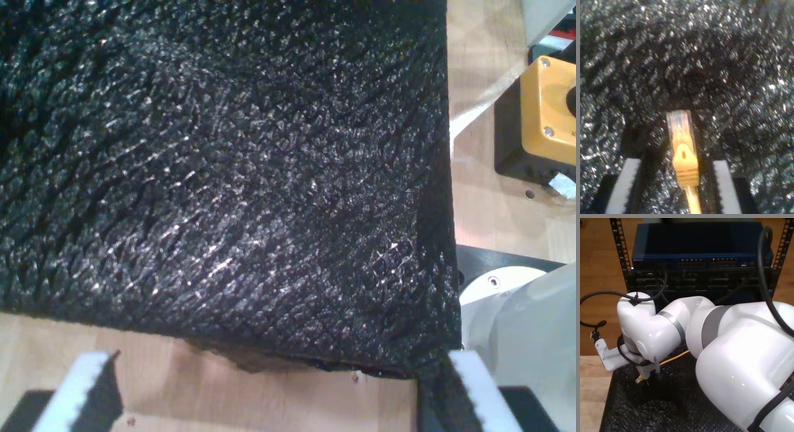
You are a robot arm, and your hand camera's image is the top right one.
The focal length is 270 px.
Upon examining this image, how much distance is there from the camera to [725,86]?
0.14 meters

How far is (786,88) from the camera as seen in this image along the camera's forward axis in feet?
0.46

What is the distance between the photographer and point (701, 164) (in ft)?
0.50

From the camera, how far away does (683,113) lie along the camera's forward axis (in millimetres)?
137

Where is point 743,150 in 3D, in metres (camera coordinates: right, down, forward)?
(0.031, 0.024, 0.151)

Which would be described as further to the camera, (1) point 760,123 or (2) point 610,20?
(1) point 760,123

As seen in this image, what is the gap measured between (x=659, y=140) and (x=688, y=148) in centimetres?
2.0

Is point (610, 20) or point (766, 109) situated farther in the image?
point (766, 109)

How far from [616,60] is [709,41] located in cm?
4.5

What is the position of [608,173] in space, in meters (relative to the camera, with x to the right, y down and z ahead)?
(-0.044, 0.037, 0.150)

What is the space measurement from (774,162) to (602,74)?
10.5cm

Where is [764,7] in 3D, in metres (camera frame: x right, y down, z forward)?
(0.035, -0.046, 0.126)

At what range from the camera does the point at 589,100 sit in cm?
13.4

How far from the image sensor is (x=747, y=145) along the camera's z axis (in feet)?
0.49

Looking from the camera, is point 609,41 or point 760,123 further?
point 760,123

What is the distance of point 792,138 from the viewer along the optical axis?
0.15 m

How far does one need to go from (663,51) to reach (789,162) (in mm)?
94

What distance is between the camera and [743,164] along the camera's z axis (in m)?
0.15

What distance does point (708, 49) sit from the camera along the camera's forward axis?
13.0cm

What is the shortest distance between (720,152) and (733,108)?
27 millimetres
